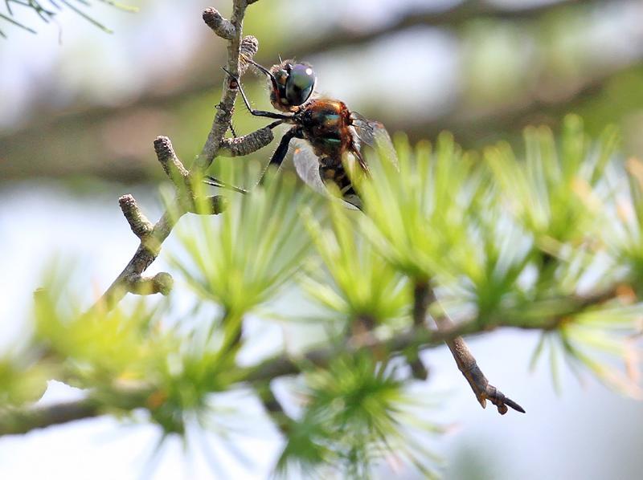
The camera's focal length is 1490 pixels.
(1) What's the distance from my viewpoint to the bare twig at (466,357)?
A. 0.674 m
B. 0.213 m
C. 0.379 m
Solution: B
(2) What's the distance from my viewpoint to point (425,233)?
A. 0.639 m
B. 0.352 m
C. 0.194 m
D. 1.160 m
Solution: C
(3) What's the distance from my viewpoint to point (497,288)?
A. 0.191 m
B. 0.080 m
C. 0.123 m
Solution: A
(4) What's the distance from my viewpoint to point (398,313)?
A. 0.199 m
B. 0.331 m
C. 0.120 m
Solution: A
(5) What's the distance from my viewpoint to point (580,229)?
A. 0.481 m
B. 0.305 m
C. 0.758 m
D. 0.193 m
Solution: D
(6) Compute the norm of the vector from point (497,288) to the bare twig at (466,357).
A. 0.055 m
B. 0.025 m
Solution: B
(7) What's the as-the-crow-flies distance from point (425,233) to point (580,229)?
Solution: 0.020 m
